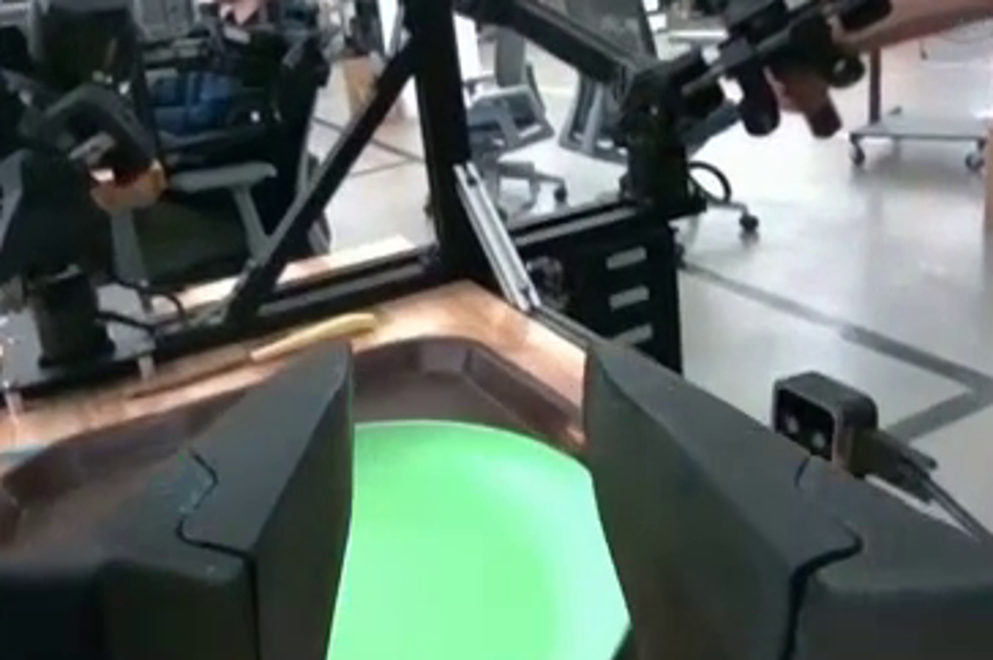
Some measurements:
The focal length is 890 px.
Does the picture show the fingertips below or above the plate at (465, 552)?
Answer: above
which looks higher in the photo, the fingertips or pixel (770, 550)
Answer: the fingertips
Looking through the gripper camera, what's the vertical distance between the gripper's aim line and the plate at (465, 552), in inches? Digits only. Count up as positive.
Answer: -9.9
